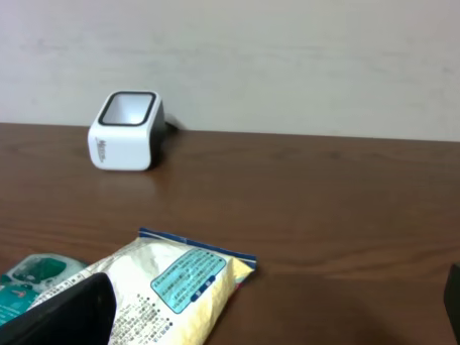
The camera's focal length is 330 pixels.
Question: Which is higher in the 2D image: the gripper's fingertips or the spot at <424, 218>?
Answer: The spot at <424, 218> is higher in the 2D image.

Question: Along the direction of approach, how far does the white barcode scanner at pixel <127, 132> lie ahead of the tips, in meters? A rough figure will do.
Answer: About 0.36 meters along the axis.

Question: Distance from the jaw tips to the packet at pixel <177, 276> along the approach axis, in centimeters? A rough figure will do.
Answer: Roughly 13 centimeters.

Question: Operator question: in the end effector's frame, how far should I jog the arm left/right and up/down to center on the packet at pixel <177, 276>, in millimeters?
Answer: In the end effector's frame, pointing the fingers straight at the packet at pixel <177, 276> calls for a shift of 77 millimeters left and 106 millimeters down.

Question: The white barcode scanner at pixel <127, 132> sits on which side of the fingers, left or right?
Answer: It's left for the white barcode scanner at pixel <127, 132>.

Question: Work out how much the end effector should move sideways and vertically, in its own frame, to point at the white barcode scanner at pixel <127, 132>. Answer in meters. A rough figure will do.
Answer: To center the white barcode scanner at pixel <127, 132> on the tool axis, the gripper moves 0.20 meters left and 0.05 meters down.

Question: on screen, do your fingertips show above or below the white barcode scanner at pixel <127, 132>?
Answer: In the picture, the fingertips are below the white barcode scanner at pixel <127, 132>.

